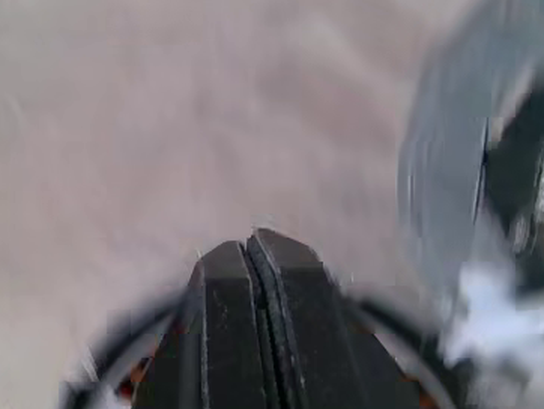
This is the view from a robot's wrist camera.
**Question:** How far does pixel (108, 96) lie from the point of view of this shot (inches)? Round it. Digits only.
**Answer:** 9

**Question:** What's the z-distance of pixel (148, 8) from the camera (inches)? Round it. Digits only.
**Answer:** 10

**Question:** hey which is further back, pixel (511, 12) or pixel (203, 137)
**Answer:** pixel (203, 137)

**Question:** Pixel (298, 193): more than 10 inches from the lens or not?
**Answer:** Nope.

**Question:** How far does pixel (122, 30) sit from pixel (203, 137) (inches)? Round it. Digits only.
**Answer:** 3

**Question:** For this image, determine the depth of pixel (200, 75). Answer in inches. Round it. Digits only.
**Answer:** 9

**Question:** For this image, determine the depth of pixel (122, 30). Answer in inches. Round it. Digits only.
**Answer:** 10

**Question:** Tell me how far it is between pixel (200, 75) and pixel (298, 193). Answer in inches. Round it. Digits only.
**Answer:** 3

